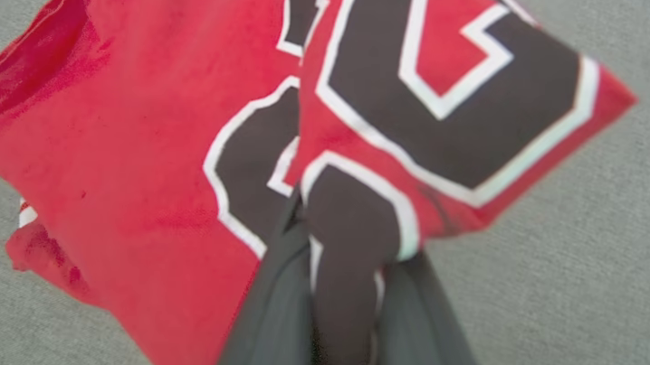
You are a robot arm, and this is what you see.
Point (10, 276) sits 0.20 metres from the camera.
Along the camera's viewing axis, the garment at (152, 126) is 0.13 metres out.
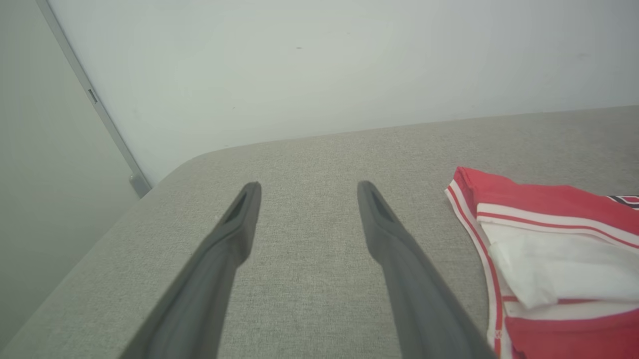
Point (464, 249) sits 0.22 metres from the camera.
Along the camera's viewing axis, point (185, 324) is 0.05 metres out.
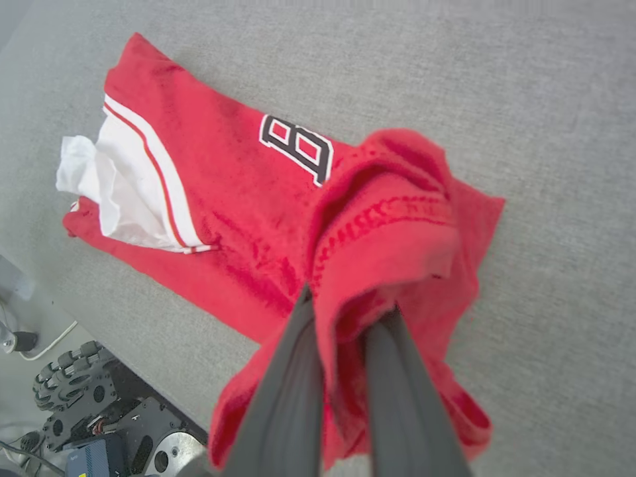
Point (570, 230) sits 0.15 metres from the camera.
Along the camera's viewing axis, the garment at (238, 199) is 0.21 metres out.
